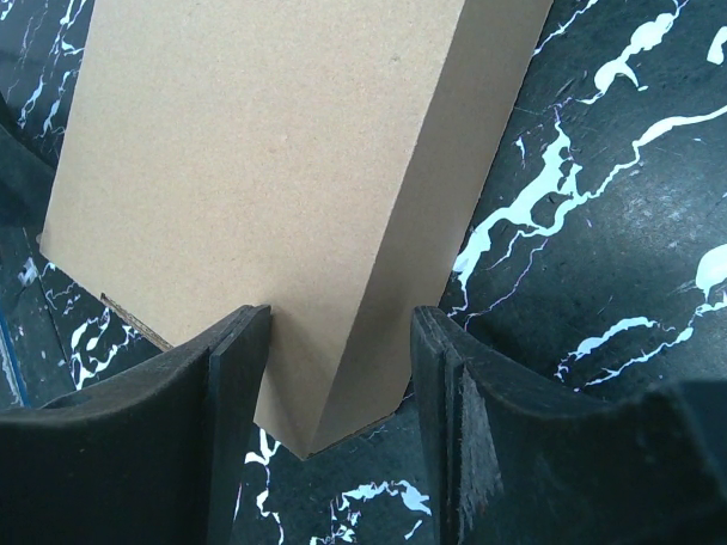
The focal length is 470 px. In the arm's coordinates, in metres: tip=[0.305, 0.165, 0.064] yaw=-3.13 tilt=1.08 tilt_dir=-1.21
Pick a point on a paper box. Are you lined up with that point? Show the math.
Paper box: pixel (282, 135)
Where the gripper would land if it went straight down: (336, 315)
Gap right in the image ≈ -0.010 m
Gap up in the image ≈ 0.056 m
Image right, in the arm's axes = (cos(yaw), sin(yaw)) = (cos(-3.13), sin(-3.13)) = (-1.000, -0.012)
Image up, in the arm's axes = (-sin(yaw), cos(yaw)) = (0.012, -1.000)
Move = gap right × image right + gap up × image up = -0.010 × (-1.000, -0.012) + 0.056 × (0.012, -1.000) = (0.011, -0.056) m
Target = tip + move = (0.305, 0.165) + (0.011, -0.056) = (0.316, 0.109) m
Distance to move = √(0.011² + (-0.056)²) = 0.057 m
Lined up (within 0.02 m)? 0.057 ≥ 0.02, so no
